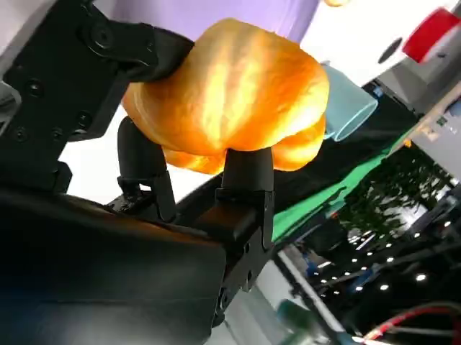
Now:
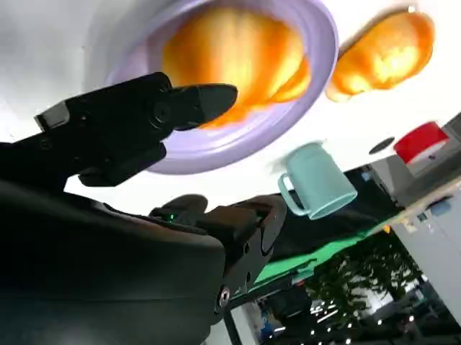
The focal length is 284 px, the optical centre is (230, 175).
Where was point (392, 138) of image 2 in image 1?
[400, 39]
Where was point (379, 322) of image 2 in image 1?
[416, 235]
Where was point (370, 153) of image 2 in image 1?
[379, 62]
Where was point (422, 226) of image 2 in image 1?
[444, 130]
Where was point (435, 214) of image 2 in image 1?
[455, 115]
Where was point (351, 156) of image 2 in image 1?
[360, 70]
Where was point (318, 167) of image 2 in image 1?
[331, 86]
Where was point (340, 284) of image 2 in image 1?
[371, 209]
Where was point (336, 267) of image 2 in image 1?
[364, 194]
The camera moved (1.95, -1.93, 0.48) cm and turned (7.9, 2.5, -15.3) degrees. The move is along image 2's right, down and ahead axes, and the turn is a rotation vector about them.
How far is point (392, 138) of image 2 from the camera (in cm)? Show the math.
In image 1: (400, 39)
Lens distortion: small
Corrected for the turn = (400, 39) rotated by (-7.9, -2.5, 15.3) degrees = (400, 130)
Disparity in x = 400 − 392 = 8 px, too small to triangulate
Estimated depth ≈ 57.7 cm
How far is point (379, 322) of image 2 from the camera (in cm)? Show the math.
In image 1: (416, 235)
Lens distortion: small
Corrected for the turn = (416, 235) rotated by (-7.9, -2.5, 15.3) degrees = (380, 322)
Disparity in x = 380 − 379 = 1 px, too small to triangulate
Estimated depth ≈ 410.1 cm
